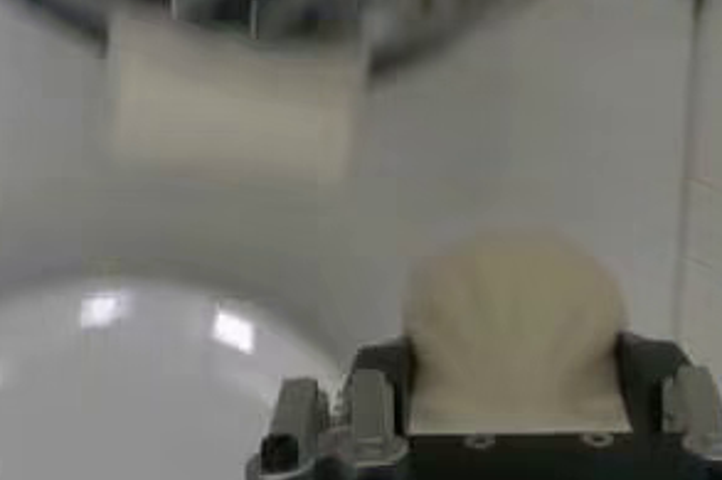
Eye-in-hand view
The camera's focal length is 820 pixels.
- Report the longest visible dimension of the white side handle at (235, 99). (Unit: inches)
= 3.2
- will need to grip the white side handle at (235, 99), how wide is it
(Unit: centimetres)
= 4.7
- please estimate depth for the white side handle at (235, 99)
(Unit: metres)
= 0.274
